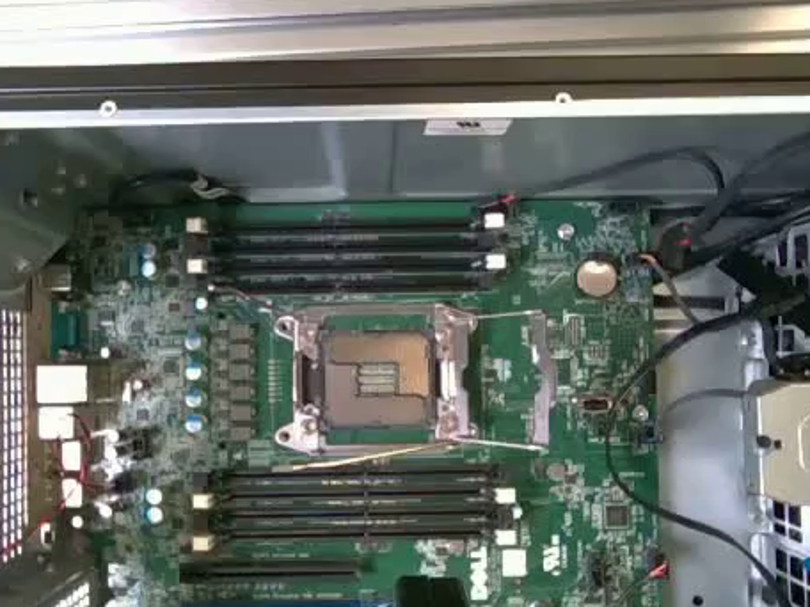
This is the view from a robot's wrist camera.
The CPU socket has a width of 3 inches.
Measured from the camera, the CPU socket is 14 inches away.
